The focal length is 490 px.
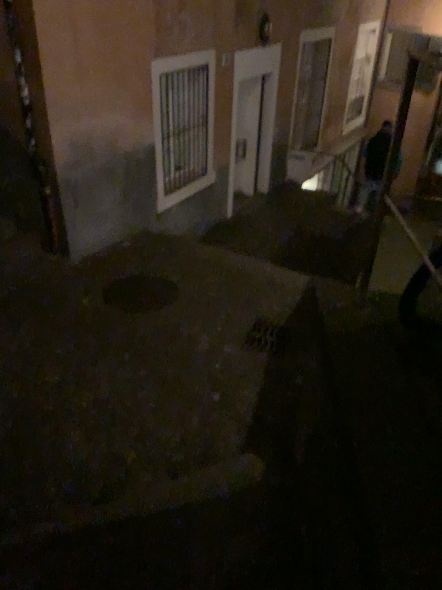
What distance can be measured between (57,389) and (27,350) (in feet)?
1.93

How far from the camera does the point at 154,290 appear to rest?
4918 mm

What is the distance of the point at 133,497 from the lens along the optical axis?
2.69 metres

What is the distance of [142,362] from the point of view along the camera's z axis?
3.90 m

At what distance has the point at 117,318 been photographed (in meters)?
4.42

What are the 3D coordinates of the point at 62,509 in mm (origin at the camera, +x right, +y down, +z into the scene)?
(-846, 1181, 2629)

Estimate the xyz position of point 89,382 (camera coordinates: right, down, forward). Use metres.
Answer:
(-0.97, 0.70, 3.65)

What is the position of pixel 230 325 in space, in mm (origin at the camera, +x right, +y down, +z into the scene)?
(91, 328, 4434)

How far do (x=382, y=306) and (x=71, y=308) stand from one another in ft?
10.7

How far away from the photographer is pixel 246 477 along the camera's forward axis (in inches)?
104

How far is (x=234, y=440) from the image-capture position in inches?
124

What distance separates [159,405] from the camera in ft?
11.4

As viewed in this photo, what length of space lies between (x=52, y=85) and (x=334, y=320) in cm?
387

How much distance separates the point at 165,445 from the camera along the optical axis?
3135mm

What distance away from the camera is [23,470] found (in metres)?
2.92

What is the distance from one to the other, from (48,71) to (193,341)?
2742 millimetres
